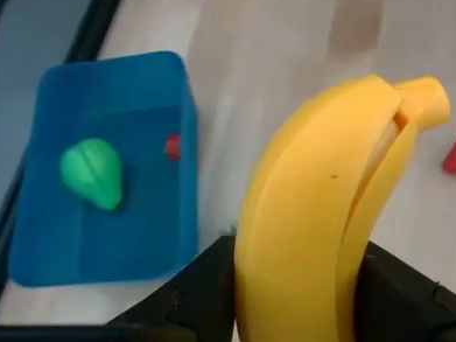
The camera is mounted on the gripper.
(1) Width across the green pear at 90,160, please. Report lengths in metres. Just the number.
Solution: 0.047
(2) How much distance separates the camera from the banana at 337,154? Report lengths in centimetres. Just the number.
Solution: 7.1
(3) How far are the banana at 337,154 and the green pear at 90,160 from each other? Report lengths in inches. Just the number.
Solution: 11.0
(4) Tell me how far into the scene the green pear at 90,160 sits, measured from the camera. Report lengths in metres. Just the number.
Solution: 0.304
